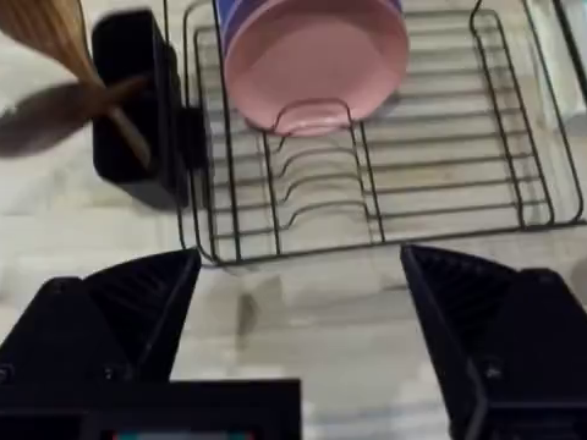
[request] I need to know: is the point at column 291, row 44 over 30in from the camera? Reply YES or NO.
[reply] NO
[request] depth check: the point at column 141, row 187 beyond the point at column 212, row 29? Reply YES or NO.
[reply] NO
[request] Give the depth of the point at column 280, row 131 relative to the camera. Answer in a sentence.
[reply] The camera's distance to the point at column 280, row 131 comes out to 19.2in.
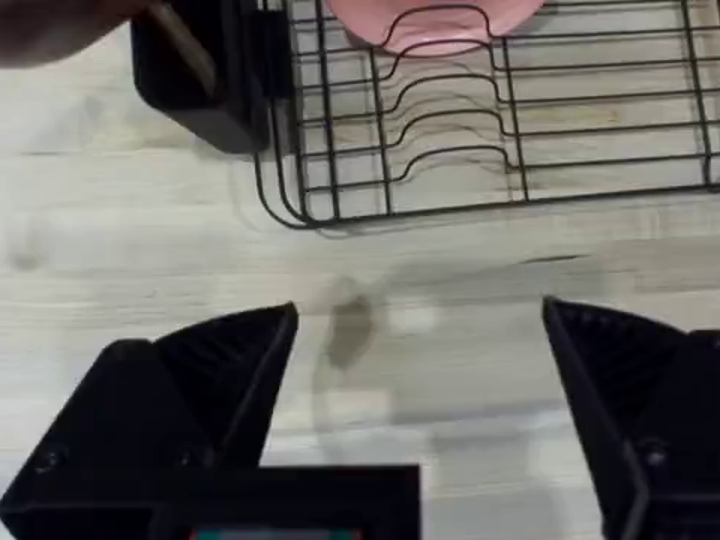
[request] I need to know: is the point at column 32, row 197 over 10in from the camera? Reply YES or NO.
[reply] YES
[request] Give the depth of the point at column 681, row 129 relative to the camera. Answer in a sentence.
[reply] The camera's distance to the point at column 681, row 129 comes out to 17.4in.
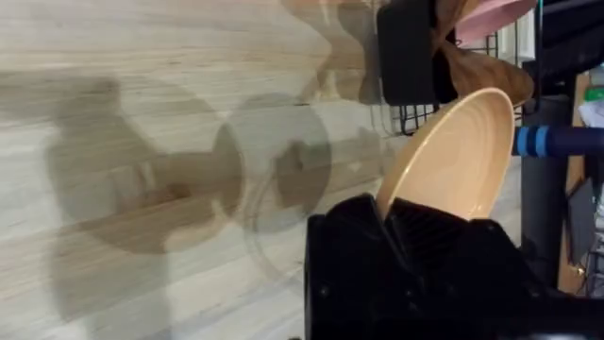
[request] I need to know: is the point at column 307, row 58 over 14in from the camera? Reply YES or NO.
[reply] YES
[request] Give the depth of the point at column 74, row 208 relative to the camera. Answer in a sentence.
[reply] The camera's distance to the point at column 74, row 208 comes out to 12.8in.
